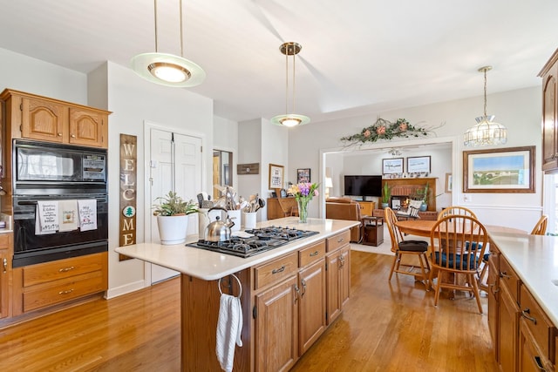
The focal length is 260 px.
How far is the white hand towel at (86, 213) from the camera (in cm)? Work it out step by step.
Edges: (87, 199), (89, 230)
True size ≈ 32.8 cm
Apparent size = √((89 - 87)² + (230 - 199)²) = 31 px
Depth = focal length × true size / apparent size = 260 × 32.8 / 31 = 275.1 cm
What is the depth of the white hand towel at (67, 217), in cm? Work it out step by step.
Edges: (68, 199), (68, 231)
True size ≈ 32.1 cm
Apparent size = 231 - 199 = 32 px
Depth = focal length × true size / apparent size = 260 × 32.1 / 32 = 260.8 cm
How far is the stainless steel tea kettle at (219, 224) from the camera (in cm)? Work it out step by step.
Edges: (219, 206), (219, 241)
True size ≈ 23.2 cm
Apparent size = 241 - 206 = 35 px
Depth = focal length × true size / apparent size = 260 × 23.2 / 35 = 172.3 cm
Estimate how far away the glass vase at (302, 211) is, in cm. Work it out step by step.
Edges: (303, 197), (303, 223)
True size ≈ 26.5 cm
Apparent size = 223 - 197 = 26 px
Depth = focal length × true size / apparent size = 260 × 26.5 / 26 = 265.0 cm
